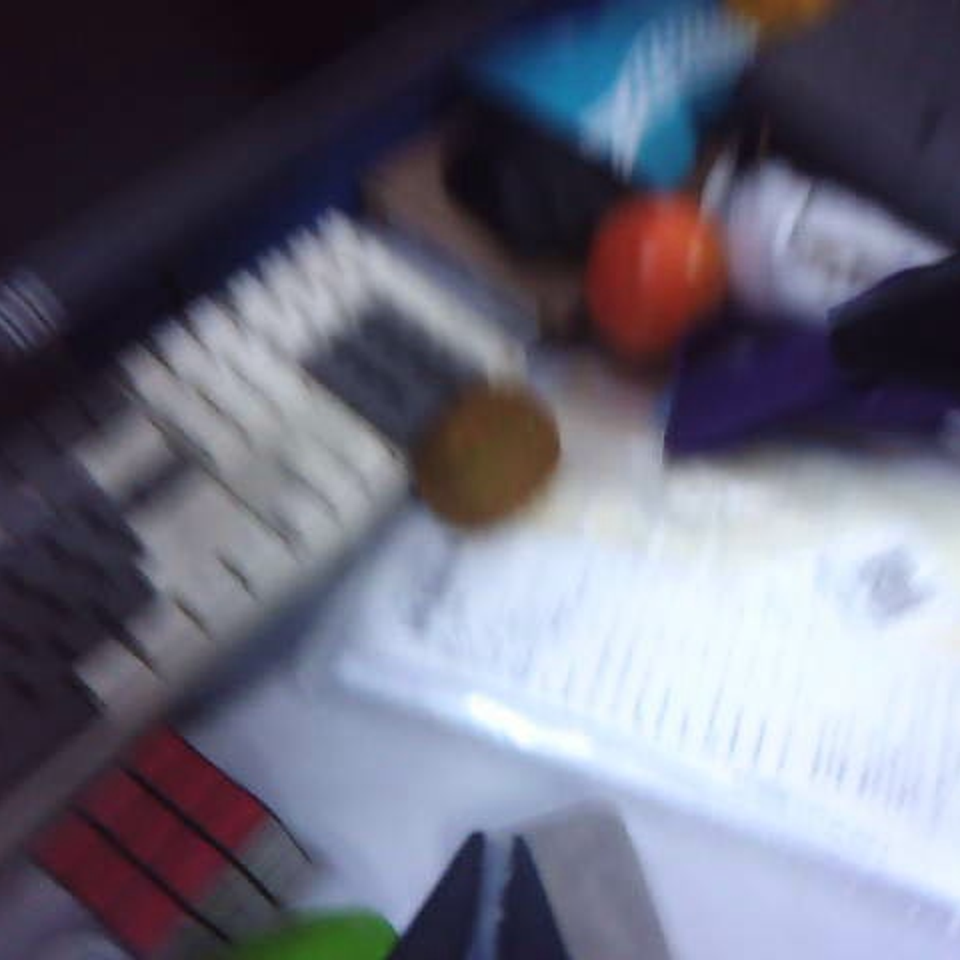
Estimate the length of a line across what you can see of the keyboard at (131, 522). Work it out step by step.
True size ≈ 14.0 cm
Endpoints: (36, 415), (237, 642)
Size in pixels = sqrt((237 - 36)^2 + (642 - 415)^2) = 303 px
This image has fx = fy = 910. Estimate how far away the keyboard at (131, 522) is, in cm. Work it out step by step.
Depth = focal length * true size / size in pixels = 910 * 14.0 / 303 = 42.0 cm
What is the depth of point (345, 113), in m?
0.338
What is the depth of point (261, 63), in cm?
29.6
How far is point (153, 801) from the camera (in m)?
0.315
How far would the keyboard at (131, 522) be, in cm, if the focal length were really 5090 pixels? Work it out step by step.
Depth = focal length * true size / size in pixels = 5090 * 14.0 / 303 = 235.2 cm
